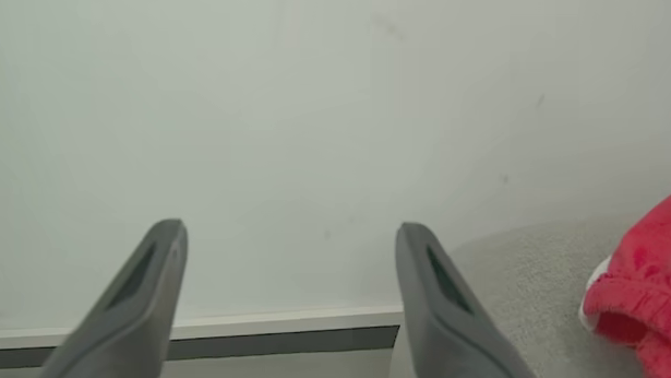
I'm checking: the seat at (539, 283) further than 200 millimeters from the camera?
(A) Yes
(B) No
(A) Yes
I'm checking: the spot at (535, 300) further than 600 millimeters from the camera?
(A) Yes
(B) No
(B) No
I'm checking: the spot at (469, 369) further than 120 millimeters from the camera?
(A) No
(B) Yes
(A) No
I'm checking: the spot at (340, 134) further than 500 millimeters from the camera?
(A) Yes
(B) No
(A) Yes
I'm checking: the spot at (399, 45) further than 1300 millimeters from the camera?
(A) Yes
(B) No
(B) No
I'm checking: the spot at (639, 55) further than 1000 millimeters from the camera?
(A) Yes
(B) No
(B) No
